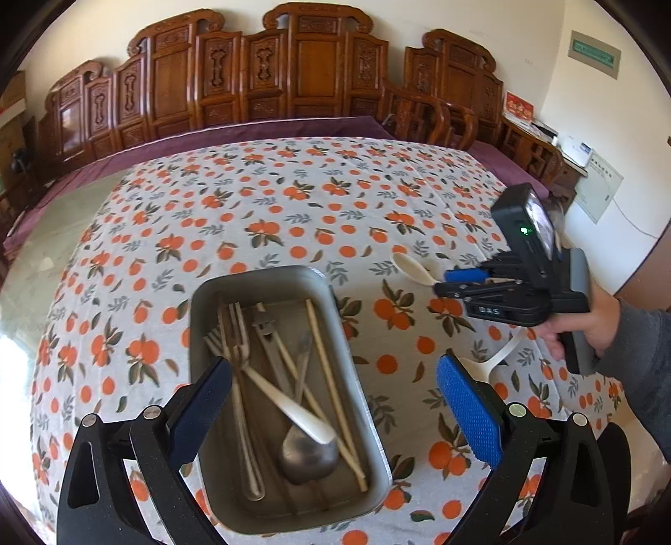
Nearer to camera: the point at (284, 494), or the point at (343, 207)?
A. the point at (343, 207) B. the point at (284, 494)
B
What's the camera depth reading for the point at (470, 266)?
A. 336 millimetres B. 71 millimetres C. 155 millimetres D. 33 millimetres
A
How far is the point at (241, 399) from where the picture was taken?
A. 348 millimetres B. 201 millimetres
B
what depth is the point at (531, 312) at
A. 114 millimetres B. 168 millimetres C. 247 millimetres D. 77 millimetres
B
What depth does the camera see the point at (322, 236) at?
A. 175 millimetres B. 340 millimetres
B
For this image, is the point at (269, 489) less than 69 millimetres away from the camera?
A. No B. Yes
A
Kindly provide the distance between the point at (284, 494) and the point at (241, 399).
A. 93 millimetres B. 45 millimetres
A
